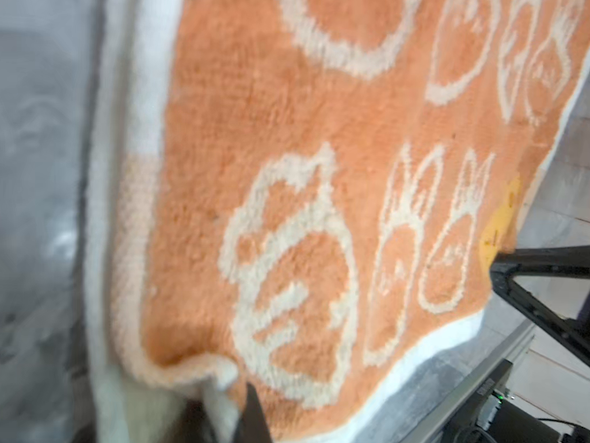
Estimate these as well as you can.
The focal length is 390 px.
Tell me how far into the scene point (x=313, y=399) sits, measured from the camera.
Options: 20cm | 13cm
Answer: 13cm
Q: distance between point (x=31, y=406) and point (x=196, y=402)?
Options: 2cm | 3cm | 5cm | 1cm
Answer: 3cm
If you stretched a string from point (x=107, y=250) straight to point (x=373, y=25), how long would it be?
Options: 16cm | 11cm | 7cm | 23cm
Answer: 7cm
